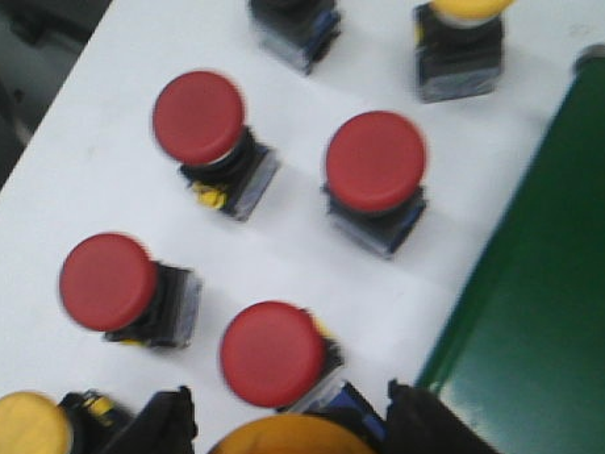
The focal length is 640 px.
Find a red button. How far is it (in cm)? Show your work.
Position in the image: (108, 275)
Opposite edges: (72, 316), (142, 246)
Size in pixels = √((142 - 72)² + (316 - 246)²) = 99 px
Real size ≈ 3.8 cm
Depth = focal length × real size / size in pixels = 640 × 3.8 / 99 = 24.6 cm
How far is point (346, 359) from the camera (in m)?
0.300
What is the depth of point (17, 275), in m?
0.336
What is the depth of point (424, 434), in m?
0.103
